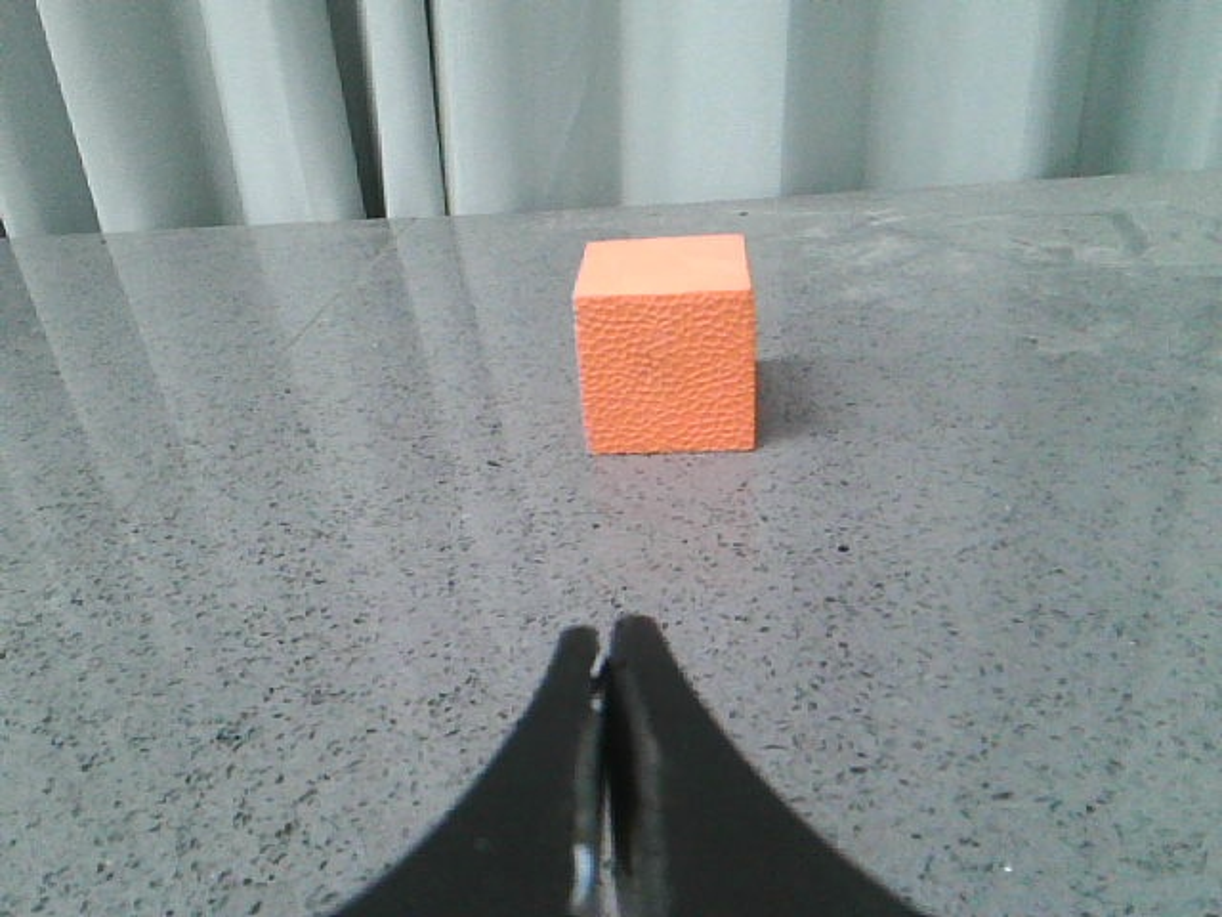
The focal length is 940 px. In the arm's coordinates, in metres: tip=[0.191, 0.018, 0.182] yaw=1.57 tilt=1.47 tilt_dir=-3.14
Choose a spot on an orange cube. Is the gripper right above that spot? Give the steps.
Orange cube: at (663, 306)
Going straight down, the gripper lands: below the image
Gap right in the image ≈ 0.014 m
Gap up in the image ≈ 0.200 m
Image right, in the arm's axes = (cos(yaw), sin(yaw)) = (cos(1.57), sin(1.57)) = (0.001, 1.000)
Image up, in the arm's axes = (-sin(yaw), cos(yaw)) = (-1.000, 0.001)
Move = gap right · image right + gap up · image up = 0.014 · (0.001, 1.000) + 0.200 · (-1.000, 0.001) = (-0.200, 0.014) m
New position = tip + move = (0.191, 0.018) + (-0.200, 0.014) = (-0.009, 0.032) m
Distance to move = √((-0.200)² + 0.014²) = 0.200 m
Lined up (within 0.02 m)? 0.200 ≥ 0.02, so no
